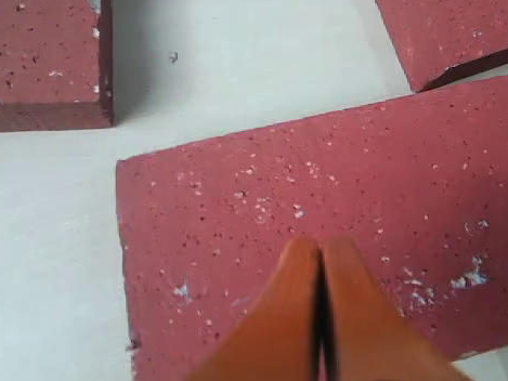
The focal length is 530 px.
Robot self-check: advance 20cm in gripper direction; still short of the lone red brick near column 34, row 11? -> No.
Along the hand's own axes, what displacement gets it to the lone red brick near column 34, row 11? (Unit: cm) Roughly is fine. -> left: 13, up: 4 and forward: 15
